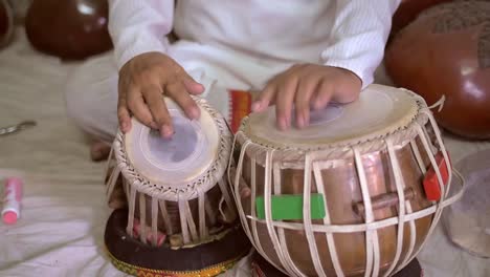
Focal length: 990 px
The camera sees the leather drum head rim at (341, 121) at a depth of 130cm.
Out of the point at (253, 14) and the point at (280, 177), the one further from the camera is the point at (253, 14).
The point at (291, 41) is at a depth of 171cm.
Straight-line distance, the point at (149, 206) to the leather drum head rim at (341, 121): 32cm.
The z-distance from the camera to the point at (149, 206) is 143cm.
